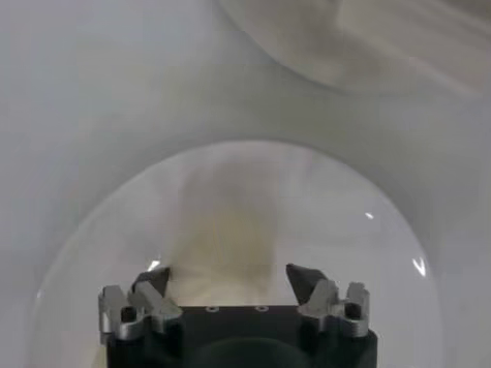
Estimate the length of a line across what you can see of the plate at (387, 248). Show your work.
Actual span: about 27.1 cm
Edges: (57, 261), (424, 261)
Apparent span = 424 - 57 = 367 px
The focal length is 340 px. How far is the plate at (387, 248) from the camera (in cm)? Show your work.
Distance = focal length * actual span / apparent span = 340 * 27.1 / 367 = 25.1 cm
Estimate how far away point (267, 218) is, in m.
0.258
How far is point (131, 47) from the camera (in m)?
0.244
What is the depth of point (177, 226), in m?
0.243
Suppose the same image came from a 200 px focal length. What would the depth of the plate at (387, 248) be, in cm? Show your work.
Distance = focal length * actual span / apparent span = 200 * 27.1 / 367 = 14.8 cm
